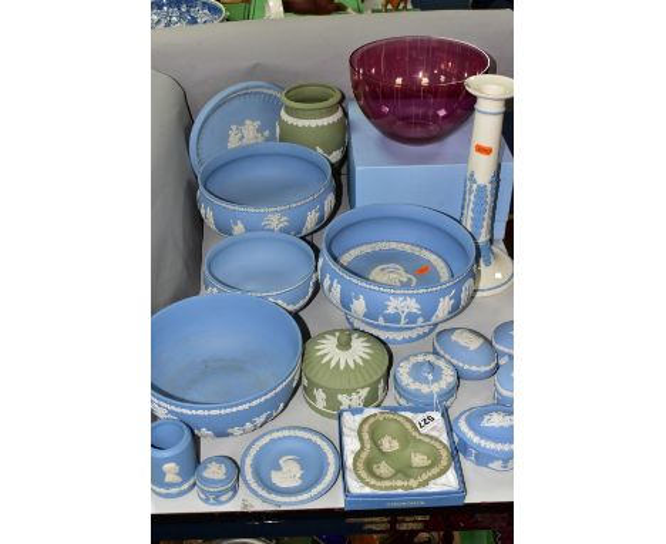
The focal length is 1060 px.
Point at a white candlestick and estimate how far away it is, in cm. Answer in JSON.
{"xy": [487, 180], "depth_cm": 134.6}
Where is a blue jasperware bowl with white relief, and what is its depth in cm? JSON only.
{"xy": [397, 269], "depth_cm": 138.0}
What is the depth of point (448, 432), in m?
1.161
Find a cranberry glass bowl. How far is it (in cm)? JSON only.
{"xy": [416, 84], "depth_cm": 141.4}
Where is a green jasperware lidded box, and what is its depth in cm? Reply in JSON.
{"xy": [345, 372], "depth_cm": 119.9}
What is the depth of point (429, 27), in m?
1.628
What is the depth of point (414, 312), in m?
1.232
